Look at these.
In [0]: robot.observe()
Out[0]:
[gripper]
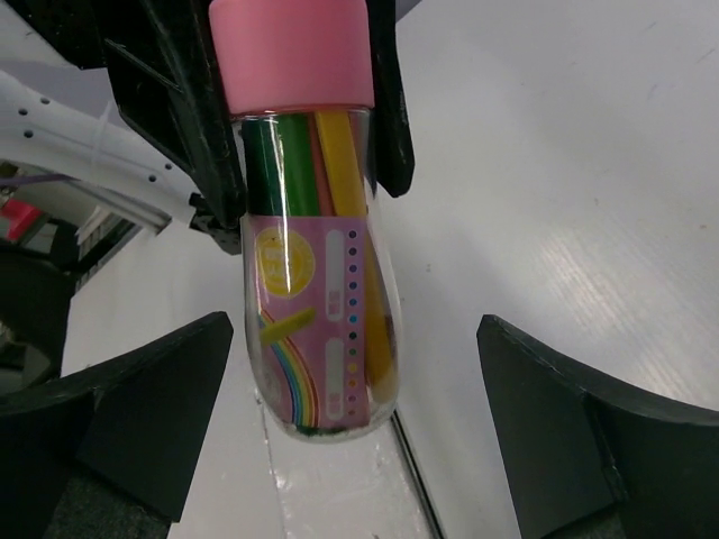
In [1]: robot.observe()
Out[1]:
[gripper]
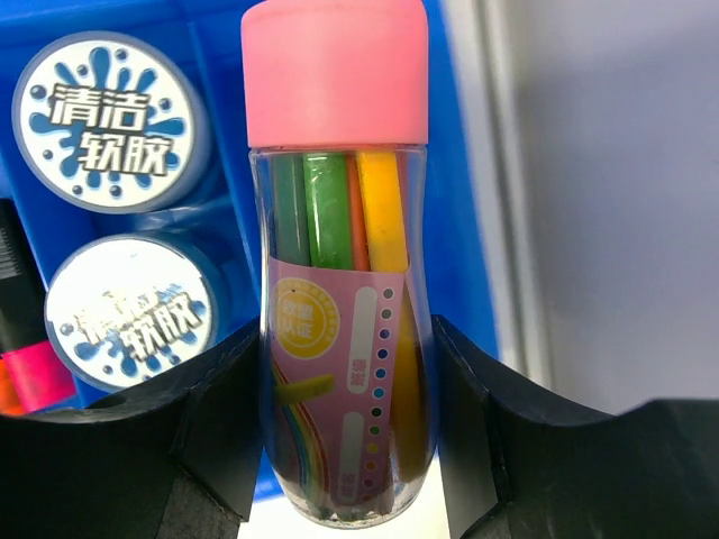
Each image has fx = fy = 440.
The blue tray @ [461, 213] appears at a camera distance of 0.17 metres.
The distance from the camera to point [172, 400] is 0.07 metres.
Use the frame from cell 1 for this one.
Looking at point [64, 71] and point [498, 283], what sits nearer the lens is point [64, 71].
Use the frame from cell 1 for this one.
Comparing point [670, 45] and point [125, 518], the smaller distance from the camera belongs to point [125, 518].
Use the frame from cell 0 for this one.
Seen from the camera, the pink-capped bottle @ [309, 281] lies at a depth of 0.12 metres.
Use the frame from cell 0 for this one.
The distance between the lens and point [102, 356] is 0.74 metres.
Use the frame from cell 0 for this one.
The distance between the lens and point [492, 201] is 0.43 metres.
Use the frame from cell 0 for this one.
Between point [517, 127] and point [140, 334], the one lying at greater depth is point [140, 334].
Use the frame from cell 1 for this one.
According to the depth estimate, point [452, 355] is 0.11 metres from the camera.
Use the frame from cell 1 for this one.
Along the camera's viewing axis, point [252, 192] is 0.19 metres out.
